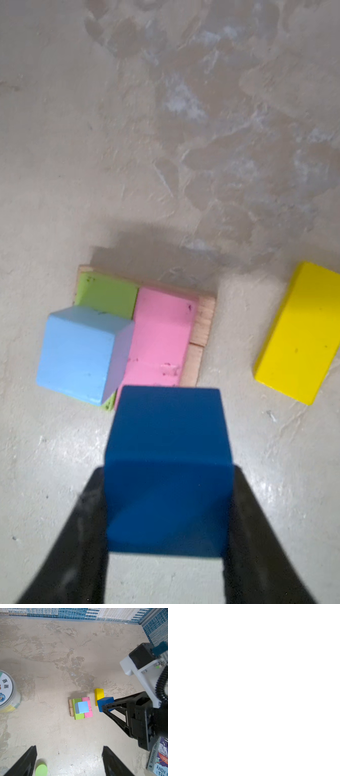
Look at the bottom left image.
Pixel column 30, row 618 is how far from the camera (m)? Roughly is fine. Number only. 0.34
Work out how much farther pixel column 38, row 666 lies from the camera than the dark-blue cube located at column 104, row 702 does. [m] Roughly is fine. Number only. 0.05
Do you think pixel column 135, row 761 or pixel column 97, row 620 is closer to the camera? pixel column 135, row 761
Compute the norm of the vector from pixel column 69, row 713 to the dark-blue cube located at column 104, row 702. [m] Roughly is fine. Number only. 0.12
What's the camera depth reading for pixel column 128, row 730 (m)? Roughly is fine. Number only. 0.19
